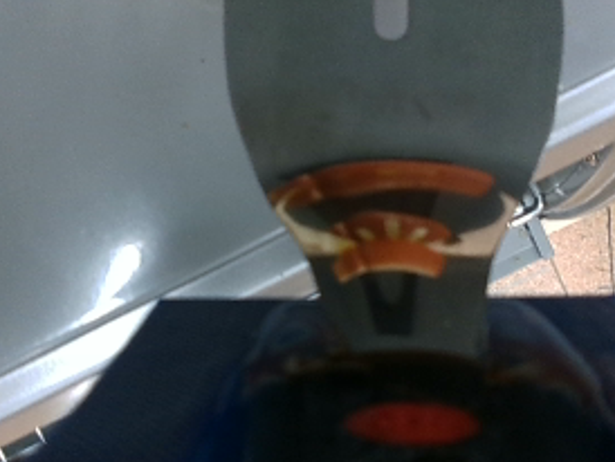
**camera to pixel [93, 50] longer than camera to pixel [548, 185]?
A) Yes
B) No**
B

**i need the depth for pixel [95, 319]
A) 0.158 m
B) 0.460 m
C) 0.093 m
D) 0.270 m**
A

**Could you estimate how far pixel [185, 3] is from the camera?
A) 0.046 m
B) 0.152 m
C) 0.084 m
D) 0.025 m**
B

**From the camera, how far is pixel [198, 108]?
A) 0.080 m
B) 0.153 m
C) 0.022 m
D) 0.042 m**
B

